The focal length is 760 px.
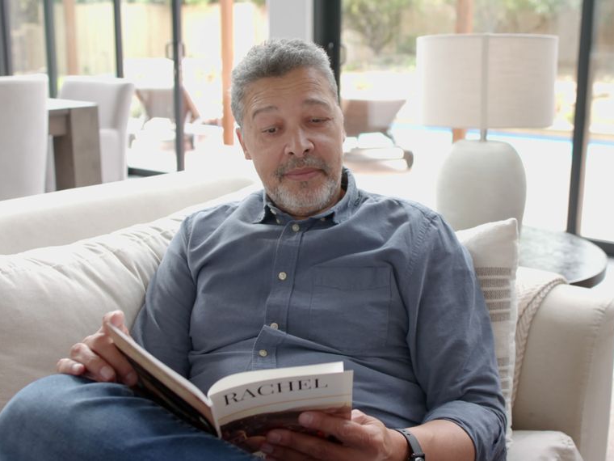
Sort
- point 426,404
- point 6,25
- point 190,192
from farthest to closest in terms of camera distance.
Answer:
1. point 6,25
2. point 190,192
3. point 426,404

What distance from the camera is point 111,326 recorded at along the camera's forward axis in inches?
40.3

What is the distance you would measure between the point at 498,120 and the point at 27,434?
1522 millimetres

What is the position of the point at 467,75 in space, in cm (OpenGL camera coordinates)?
(45, 43, -212)

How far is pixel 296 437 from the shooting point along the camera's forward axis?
99 cm

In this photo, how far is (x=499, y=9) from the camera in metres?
3.80

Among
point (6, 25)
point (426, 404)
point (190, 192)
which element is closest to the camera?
point (426, 404)

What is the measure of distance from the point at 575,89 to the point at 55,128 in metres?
2.41

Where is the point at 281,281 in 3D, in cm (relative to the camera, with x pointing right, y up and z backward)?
(-4, -9, -132)

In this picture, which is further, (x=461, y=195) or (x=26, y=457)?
(x=461, y=195)

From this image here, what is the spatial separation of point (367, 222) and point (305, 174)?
145 mm

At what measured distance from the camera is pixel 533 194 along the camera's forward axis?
398 centimetres

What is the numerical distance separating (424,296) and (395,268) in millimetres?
75

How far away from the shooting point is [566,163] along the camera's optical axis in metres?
3.83

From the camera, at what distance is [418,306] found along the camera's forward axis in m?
1.24

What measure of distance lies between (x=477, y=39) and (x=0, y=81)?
1.80m

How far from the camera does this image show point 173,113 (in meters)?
5.43

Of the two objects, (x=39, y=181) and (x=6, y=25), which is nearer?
(x=39, y=181)

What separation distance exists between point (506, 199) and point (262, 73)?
1.01 metres

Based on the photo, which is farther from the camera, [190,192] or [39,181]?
[39,181]

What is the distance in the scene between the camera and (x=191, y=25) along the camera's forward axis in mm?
5286

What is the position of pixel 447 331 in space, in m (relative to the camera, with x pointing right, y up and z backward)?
(0.22, -0.16, -1.21)

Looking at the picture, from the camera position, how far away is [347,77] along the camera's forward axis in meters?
4.55
